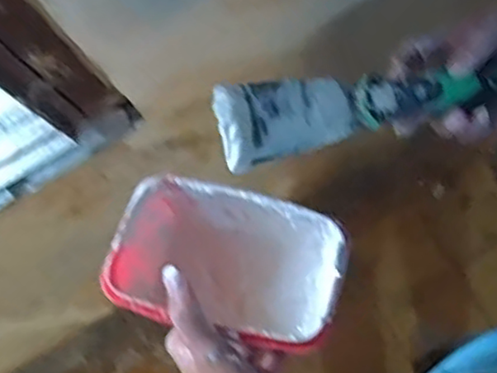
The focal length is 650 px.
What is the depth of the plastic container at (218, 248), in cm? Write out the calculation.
Endpoints: (114, 236), (339, 289)
True size ≈ 17.4 cm
Size in pixels = √((339 − 114)² + (289 − 236)²) = 231 px
Distance from the camera = focal length × true size / size in pixels = 650 × 17.4 / 231 = 49.0 cm
